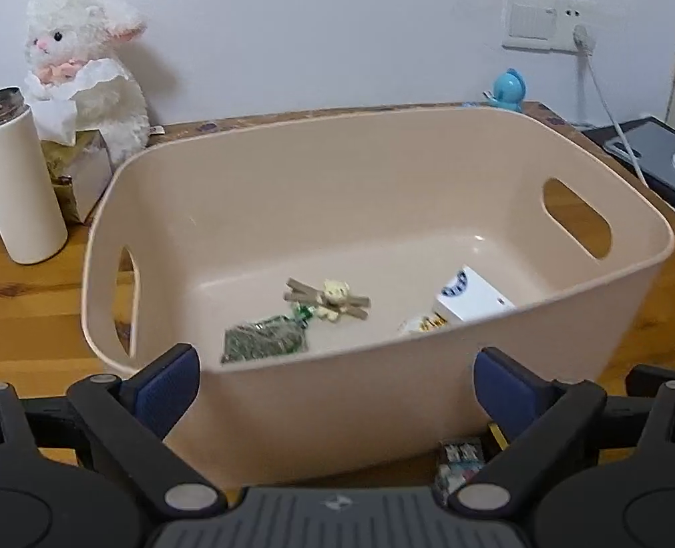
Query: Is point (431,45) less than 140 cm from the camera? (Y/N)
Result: Y
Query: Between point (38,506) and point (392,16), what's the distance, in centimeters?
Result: Roughly 67.0 cm.
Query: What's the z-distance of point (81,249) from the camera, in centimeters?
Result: Roughly 41.6 cm.
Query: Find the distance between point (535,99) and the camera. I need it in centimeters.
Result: That's 71.1 cm.
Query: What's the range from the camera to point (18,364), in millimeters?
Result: The depth is 307 mm.
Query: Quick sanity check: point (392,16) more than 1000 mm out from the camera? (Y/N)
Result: N
